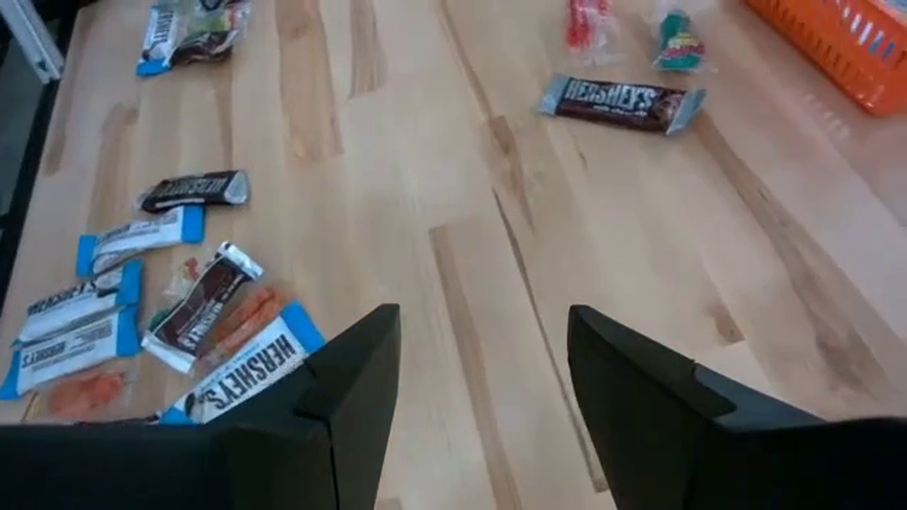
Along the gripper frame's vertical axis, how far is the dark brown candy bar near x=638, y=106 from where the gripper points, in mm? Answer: 41 up
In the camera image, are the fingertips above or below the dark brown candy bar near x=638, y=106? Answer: below
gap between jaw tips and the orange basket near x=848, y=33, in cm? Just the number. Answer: 26
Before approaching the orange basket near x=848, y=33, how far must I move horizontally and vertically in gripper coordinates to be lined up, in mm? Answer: 186 right, 78 up
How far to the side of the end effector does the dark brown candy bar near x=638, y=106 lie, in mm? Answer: 97 right
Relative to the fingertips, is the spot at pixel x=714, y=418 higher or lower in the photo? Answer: lower
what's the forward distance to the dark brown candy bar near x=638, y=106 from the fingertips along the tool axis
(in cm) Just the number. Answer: 18
